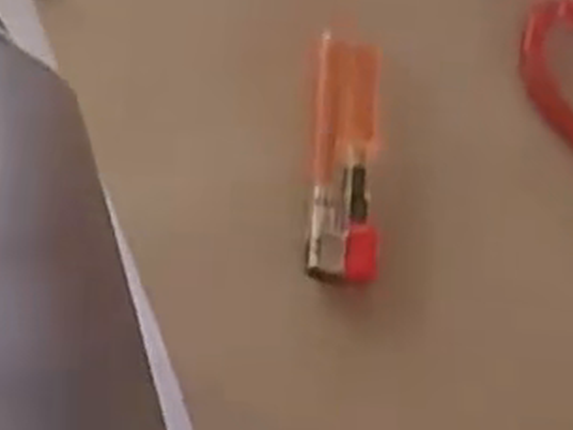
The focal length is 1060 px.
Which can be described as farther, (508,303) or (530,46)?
(530,46)

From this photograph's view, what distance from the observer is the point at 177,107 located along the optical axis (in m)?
0.354

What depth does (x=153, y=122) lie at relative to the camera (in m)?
0.353

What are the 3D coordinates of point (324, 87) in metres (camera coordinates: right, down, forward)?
(0.012, -0.043, 0.353)

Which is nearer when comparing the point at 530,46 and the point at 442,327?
the point at 442,327

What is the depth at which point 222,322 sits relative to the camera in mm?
331

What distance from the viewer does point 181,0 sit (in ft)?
1.192

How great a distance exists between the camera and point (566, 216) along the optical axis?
34.1 centimetres

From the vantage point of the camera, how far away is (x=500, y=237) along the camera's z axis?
1.106ft

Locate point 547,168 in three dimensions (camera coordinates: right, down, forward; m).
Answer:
(0.085, -0.015, 0.348)

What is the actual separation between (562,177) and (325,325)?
0.092 meters

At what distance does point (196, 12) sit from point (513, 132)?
0.115 metres

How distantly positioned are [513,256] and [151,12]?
146 millimetres

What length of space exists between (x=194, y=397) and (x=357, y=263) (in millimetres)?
64

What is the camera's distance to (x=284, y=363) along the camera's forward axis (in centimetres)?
32.8

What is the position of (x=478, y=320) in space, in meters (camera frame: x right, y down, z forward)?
(0.058, 0.032, 0.329)

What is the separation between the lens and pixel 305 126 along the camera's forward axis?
34.9cm

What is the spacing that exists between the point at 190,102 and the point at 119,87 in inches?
0.99

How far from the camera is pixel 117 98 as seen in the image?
0.356m
